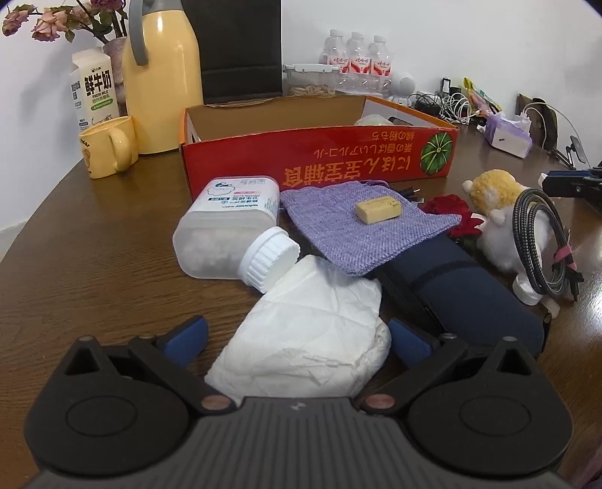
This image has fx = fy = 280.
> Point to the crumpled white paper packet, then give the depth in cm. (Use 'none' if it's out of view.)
[309, 331], 13.6 cm
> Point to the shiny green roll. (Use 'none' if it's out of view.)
none
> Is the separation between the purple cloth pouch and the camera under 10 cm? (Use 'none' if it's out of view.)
no
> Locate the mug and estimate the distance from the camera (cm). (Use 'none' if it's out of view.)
[109, 147], 32.5 cm
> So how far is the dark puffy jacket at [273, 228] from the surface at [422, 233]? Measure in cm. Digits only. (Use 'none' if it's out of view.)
none
